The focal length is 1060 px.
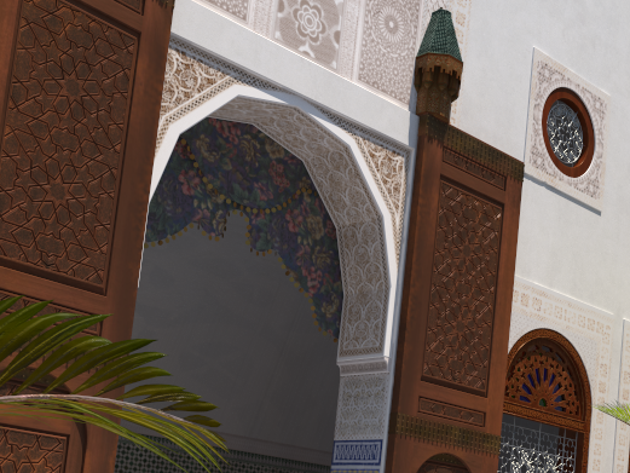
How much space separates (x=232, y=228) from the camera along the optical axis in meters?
6.37

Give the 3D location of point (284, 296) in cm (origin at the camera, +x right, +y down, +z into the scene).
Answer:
(-18, 37, 654)

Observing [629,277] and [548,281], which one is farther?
[629,277]

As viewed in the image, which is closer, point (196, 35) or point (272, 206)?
point (196, 35)

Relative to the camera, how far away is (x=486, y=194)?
423 centimetres

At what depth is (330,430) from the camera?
21.7ft

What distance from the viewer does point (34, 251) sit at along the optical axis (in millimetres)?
2960

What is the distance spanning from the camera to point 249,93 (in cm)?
363

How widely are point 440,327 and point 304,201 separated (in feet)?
2.28

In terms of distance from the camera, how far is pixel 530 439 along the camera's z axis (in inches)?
308

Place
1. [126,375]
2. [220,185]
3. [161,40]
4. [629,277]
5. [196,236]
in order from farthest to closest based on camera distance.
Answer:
[196,236], [629,277], [220,185], [161,40], [126,375]

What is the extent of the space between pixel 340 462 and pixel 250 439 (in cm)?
236

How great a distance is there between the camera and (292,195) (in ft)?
13.2

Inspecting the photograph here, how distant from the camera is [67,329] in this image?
2238 millimetres

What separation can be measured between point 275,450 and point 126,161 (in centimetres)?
344

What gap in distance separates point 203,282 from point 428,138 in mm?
2452

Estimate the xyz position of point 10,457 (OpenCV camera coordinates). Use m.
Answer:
(-0.80, 0.58, 2.82)

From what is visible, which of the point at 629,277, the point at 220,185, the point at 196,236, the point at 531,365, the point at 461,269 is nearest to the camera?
the point at 220,185

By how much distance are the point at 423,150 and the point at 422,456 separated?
3.72 feet

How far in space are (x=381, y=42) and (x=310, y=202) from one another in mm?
631

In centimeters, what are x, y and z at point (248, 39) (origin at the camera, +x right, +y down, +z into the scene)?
(-21, -62, 364)

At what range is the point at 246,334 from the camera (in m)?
6.31

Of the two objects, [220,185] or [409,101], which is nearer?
[220,185]
